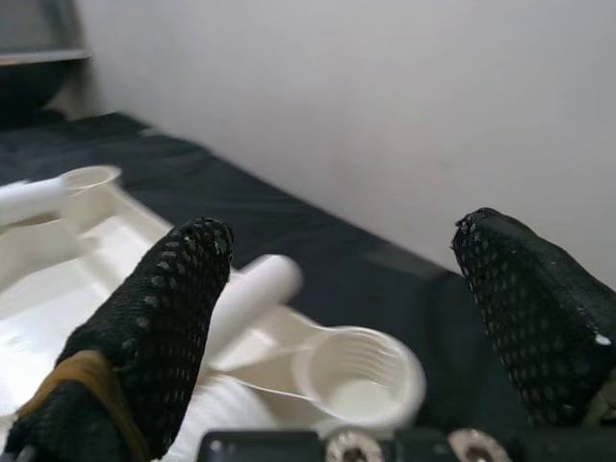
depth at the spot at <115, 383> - 5.7 cm
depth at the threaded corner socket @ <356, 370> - 20.3 cm
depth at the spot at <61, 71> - 78.2 cm
